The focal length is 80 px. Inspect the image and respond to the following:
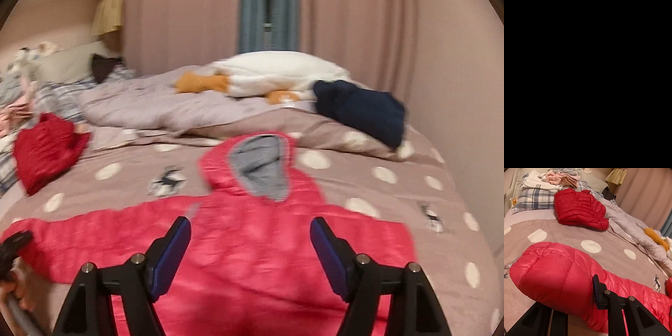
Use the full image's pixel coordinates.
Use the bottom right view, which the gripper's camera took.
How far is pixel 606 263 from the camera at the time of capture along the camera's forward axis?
22.2cm

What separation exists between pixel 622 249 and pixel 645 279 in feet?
0.499

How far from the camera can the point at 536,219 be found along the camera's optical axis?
28.9cm

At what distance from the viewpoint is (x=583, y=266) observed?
108mm

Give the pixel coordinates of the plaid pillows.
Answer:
(537, 196)

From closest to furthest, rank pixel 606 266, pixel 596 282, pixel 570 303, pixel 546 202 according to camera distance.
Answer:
pixel 570 303 → pixel 596 282 → pixel 606 266 → pixel 546 202

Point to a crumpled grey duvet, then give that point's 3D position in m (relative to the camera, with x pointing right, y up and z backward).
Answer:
(634, 230), at (0.335, 0.163, -0.495)

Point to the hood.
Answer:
(671, 290)

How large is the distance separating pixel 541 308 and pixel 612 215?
0.674 m

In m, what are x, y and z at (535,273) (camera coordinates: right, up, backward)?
(-0.049, -0.019, -0.061)

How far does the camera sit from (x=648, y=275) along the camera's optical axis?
250 mm

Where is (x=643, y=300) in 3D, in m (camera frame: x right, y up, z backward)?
(0.125, -0.106, -0.122)

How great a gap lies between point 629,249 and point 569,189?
1.560ft

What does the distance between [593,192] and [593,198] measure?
0.420m

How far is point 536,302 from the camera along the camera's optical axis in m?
0.054

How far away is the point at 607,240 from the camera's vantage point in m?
0.326

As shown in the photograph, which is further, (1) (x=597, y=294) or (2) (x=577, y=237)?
(2) (x=577, y=237)

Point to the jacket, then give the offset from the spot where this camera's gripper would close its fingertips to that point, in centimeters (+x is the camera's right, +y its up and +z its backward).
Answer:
[553, 278], offset (-3.2, 2.0, 6.4)

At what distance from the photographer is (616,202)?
1177 mm

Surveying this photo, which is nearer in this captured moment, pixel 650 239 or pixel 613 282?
pixel 613 282

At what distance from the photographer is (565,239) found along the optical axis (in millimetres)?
243
